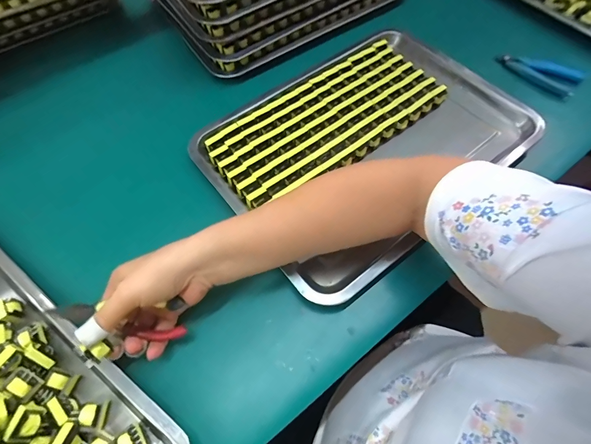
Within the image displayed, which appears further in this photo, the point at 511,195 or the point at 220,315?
the point at 220,315

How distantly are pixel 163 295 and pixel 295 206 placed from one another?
13.8 cm

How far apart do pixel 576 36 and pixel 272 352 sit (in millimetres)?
628

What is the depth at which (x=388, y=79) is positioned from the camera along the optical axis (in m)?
0.479

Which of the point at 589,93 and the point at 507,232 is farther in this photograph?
the point at 589,93

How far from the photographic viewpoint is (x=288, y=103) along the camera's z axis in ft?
1.521

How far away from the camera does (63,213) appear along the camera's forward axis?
1.823ft

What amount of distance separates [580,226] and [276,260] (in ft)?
0.742

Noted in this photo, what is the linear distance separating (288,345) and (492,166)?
242mm

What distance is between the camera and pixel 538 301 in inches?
8.28

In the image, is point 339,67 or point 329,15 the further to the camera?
point 329,15

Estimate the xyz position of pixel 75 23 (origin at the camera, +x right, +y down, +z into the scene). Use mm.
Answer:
(-409, -370, 623)

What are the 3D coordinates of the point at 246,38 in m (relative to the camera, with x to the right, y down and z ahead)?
(-0.074, -0.276, 0.504)

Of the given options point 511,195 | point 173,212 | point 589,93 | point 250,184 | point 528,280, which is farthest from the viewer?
point 173,212

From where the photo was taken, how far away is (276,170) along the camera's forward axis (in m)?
0.415

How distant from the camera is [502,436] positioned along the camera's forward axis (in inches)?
8.29

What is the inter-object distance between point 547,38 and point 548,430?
0.573 meters

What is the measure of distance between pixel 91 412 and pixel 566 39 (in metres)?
0.763

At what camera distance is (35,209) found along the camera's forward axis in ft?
1.760

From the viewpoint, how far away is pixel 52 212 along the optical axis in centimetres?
54.8

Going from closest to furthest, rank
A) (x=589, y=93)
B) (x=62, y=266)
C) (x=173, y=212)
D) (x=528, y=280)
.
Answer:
(x=528, y=280) < (x=589, y=93) < (x=62, y=266) < (x=173, y=212)

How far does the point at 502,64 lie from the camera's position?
0.513 meters

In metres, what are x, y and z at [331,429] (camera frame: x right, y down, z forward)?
(0.043, 0.246, 0.398)
